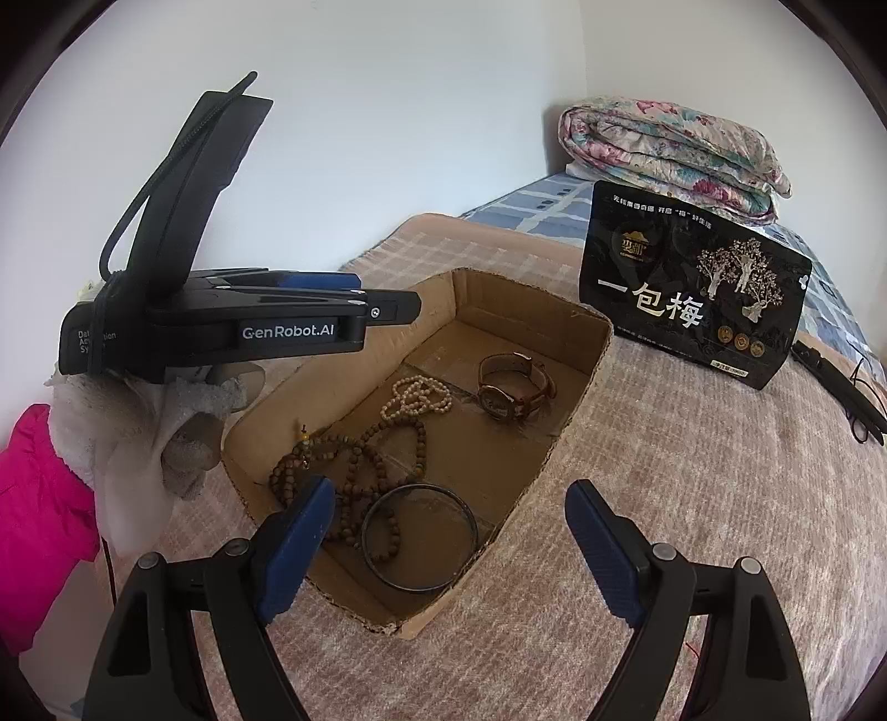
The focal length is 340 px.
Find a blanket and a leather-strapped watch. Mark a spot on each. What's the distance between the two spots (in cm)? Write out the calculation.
Blanket: at (666, 148), depth ≈ 64.3 cm
Leather-strapped watch: at (500, 404), depth ≈ 24.5 cm
Difference across the image ≈ 90.9 cm
Depth difference = 64.3 - 24.5 = 39.8 cm
Distance = sqrt(difference across the image^2 + depth difference^2) = sqrt(90.9^2 + 39.8^2) = 99.2 cm
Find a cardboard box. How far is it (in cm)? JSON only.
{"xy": [475, 314], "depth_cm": 33.0}
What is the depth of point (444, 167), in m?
0.569
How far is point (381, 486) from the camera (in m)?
0.220
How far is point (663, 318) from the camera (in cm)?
27.5
